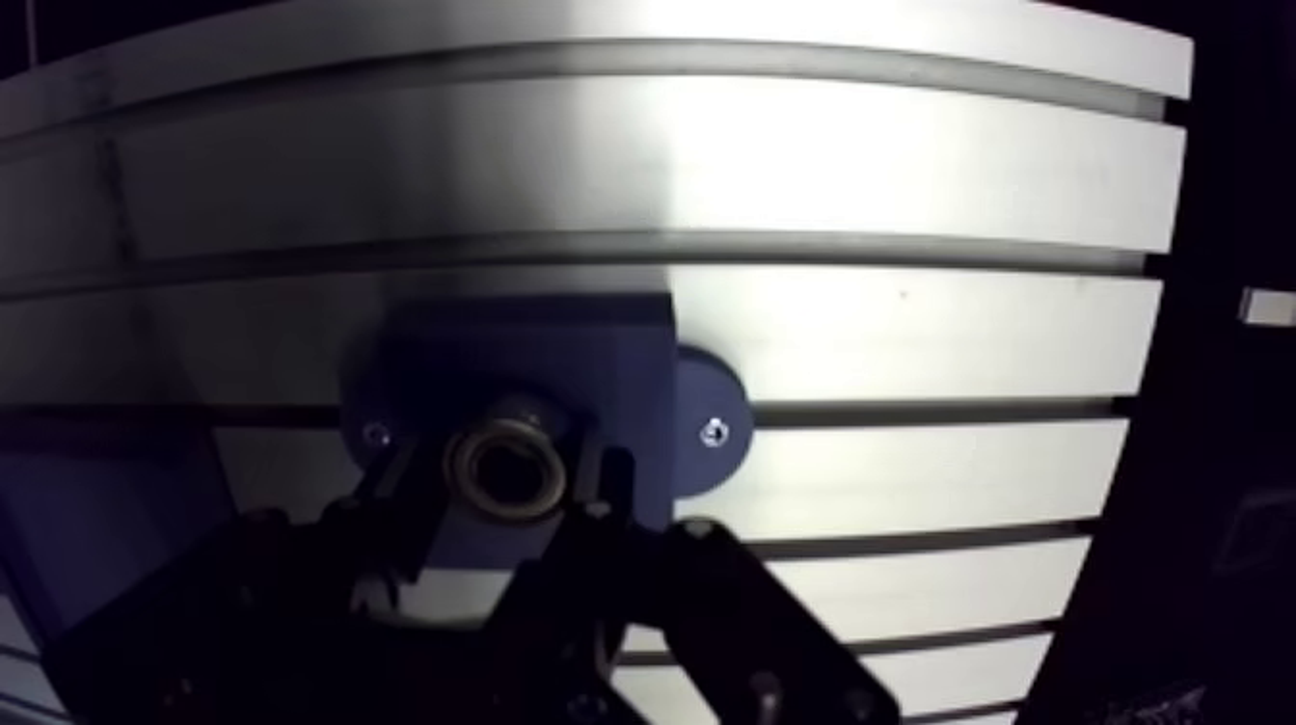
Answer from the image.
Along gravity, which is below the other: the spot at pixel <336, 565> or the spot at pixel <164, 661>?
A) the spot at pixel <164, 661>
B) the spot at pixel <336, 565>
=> B)
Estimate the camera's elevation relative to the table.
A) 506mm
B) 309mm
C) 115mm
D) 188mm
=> D)
